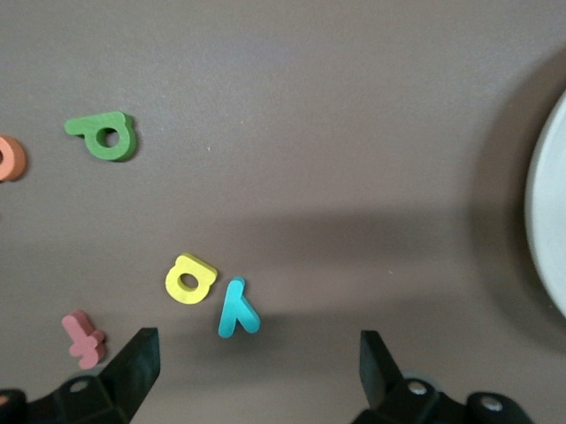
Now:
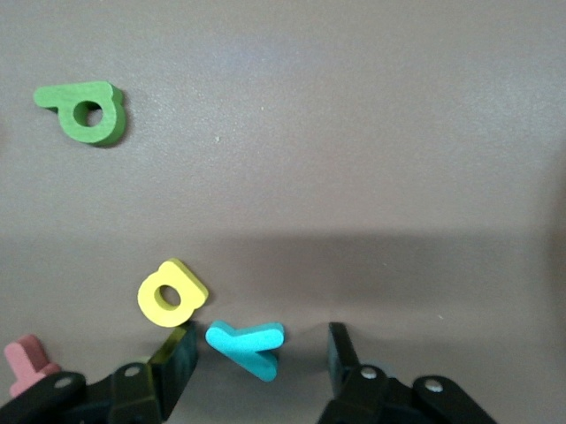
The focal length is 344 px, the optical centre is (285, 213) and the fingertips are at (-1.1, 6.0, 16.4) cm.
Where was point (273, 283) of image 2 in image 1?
[264, 260]
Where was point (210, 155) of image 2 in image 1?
[204, 161]
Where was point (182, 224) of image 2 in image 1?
[188, 218]
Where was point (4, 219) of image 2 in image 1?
[49, 223]
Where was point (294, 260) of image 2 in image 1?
[277, 239]
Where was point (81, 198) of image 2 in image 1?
[107, 202]
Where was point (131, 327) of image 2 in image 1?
[161, 304]
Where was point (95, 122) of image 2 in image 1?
[113, 143]
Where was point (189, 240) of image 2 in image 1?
[194, 228]
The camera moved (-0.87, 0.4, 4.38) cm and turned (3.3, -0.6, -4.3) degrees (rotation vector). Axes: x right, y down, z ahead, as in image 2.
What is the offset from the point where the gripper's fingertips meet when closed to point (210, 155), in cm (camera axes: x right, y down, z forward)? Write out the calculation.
Match in image 1: (204, 161)
Lens distortion: small
Corrected for the turn = (204, 161) rotated by (-3.3, 0.6, 4.3) degrees = (212, 175)
Disparity in y = 175 − 155 = 20 px
Pixels from centre = 175 − 213 = -38 px
Depth = (focal length × move down − pixels from centre × move ahead) / disparity = (344 × 0.4 − (-38) × 4.38) / 20 = (137.6 − (-166.44)) / 20 = 304.04 / 20 = 15.2 cm
Right of the camera = (x − centre x) × depth / focal length = (210 − 285) × 15.2 / 344 = -3.3 cm
Down from the camera = (y − centre y) × depth / focal length = (155 − 213) × 15.2 / 344 = -2.6 cm
From the fingertips = (right, down, depth) − fingertips = (-3.3, -2.6, 15.2) − (-1.1, 6.0, 16.4) = (-2.2, -8.6, -1.2) cm
Between the fingers? no
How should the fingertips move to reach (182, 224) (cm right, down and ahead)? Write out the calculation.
Match in image 1: (188, 218)
Lens distortion: small
Corrected for the turn = (188, 218) rotated by (-3.3, 0.6, 4.3) degrees = (191, 231)
Disparity in x = 191 − 182 = 9 px, too small to triangulate
Depth ≈ 14.8 cm
Right of the camera = (x − centre x) × depth / focal length = (182 − 285) × 14.8 / 344 = -4.4 cm
Down from the camera = (y − centre y) × depth / focal length = (224 − 213) × 14.8 / 344 = 0.5 cm
From the fingertips = (right, down, depth) − fingertips = (-4.4, 0.5, 14.8) − (-1.1, 6.0, 16.4) = (-3.3, -5.5, -1.6) cm
Between the fingers? no
